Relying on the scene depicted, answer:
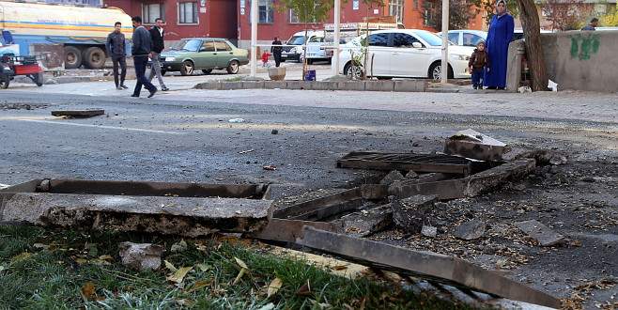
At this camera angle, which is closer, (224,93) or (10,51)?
(224,93)

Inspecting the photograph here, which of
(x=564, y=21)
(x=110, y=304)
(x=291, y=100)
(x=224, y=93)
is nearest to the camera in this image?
(x=110, y=304)

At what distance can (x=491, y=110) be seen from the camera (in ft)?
41.9

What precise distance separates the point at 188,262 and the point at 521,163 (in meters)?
3.52

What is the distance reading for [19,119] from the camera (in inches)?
439

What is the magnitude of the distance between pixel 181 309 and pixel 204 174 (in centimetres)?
360

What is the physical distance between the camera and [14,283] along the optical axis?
10.1 feet

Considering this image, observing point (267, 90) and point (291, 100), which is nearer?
point (291, 100)

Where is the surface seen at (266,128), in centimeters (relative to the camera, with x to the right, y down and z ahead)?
(-60, -38, 992)

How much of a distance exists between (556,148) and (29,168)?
17.9 ft

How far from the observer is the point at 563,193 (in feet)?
17.7

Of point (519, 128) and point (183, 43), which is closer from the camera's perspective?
point (519, 128)

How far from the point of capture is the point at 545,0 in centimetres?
4656

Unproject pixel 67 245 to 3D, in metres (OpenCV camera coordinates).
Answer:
(-1.21, 0.46, 3.53)

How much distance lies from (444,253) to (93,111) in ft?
29.8

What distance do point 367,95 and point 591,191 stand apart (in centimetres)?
1178

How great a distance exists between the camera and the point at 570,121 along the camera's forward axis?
35.1 feet

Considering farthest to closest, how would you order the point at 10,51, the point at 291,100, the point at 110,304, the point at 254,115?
the point at 10,51
the point at 291,100
the point at 254,115
the point at 110,304

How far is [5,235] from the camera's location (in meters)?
3.74

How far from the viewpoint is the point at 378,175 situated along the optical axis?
6.18 metres

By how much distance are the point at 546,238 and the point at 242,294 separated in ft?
6.53

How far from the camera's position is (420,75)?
21.3m

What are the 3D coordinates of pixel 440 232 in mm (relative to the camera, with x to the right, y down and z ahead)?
(801, 470, 4266)
